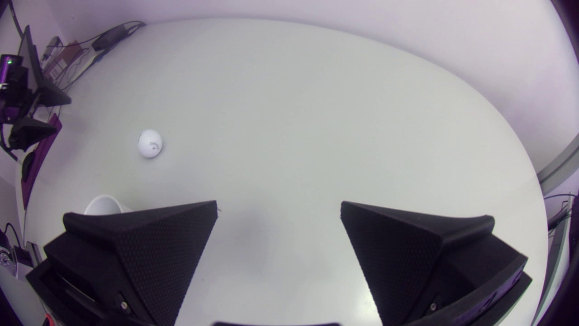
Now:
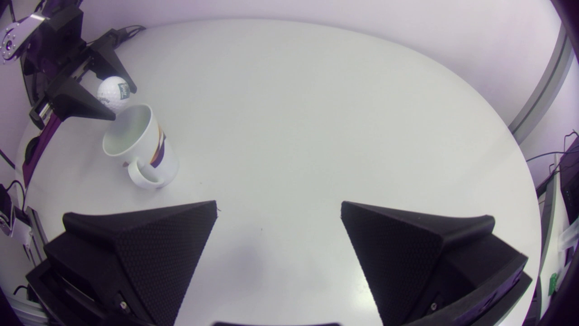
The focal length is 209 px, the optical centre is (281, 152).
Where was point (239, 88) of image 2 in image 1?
[248, 136]
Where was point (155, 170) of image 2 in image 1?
hidden
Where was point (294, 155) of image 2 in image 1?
[316, 256]
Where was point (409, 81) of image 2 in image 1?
[455, 128]
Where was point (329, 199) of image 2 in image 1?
[351, 308]
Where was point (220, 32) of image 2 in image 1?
[226, 37]
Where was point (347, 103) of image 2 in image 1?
[387, 172]
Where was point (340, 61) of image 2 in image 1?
[379, 96]
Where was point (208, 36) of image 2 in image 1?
[211, 42]
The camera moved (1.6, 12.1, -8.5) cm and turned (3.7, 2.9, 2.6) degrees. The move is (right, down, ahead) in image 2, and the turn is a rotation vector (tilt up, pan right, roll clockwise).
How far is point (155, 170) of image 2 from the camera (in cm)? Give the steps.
In image 1: hidden, so can't triangulate
Depth by eye ≈ 22.6 cm
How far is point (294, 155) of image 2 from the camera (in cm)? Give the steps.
In image 1: (316, 256)
Lens distortion: too large to triangulate
Depth by eye ≈ 28.6 cm
